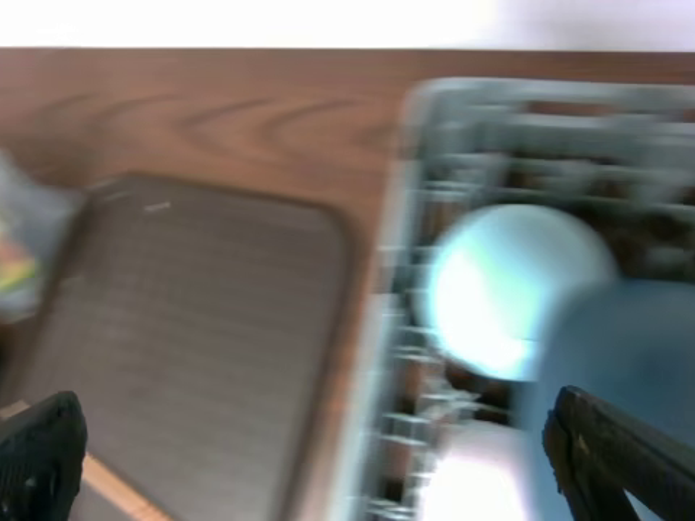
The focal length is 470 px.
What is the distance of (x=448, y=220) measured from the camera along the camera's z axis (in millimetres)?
403

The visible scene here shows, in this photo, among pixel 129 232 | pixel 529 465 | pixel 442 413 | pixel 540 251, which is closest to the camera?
pixel 529 465

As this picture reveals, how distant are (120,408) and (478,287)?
1.063ft

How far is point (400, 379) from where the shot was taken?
0.368 meters

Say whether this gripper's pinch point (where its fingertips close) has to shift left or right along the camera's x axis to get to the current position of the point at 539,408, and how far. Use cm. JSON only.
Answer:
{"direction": "right", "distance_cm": 10.0}

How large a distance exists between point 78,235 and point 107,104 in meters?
0.164

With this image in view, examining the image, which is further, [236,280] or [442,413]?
[236,280]

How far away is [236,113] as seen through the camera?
487 millimetres

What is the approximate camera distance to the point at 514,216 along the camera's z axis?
0.306 meters

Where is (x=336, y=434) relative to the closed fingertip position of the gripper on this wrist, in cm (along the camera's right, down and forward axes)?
(-0.1, 10.3, 27.7)

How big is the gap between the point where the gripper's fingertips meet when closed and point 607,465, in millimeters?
53

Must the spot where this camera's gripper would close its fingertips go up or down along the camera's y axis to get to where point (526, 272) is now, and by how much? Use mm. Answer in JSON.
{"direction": "up", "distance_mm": 27}

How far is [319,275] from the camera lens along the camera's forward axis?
0.414 meters

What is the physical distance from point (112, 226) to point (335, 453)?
1.027 feet

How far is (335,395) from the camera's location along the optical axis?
38.1 cm

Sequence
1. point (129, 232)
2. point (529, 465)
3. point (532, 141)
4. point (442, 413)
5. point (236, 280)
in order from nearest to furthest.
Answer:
1. point (529, 465)
2. point (442, 413)
3. point (532, 141)
4. point (236, 280)
5. point (129, 232)

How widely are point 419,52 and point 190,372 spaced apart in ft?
1.237

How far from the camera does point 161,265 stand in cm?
44.2

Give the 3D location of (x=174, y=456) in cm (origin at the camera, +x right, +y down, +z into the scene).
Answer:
(-14.6, 16.6, 38.5)

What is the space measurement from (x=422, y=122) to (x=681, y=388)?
0.219 m

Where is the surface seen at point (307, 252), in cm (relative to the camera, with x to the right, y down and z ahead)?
(-3.6, -0.7, 42.3)

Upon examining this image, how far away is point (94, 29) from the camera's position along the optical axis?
0.522m

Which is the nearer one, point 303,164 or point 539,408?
point 539,408

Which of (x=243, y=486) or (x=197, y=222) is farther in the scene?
(x=197, y=222)

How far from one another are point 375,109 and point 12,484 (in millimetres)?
439

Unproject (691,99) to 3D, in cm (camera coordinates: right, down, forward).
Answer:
(21.8, -10.3, 31.6)

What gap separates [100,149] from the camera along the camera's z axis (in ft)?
1.649
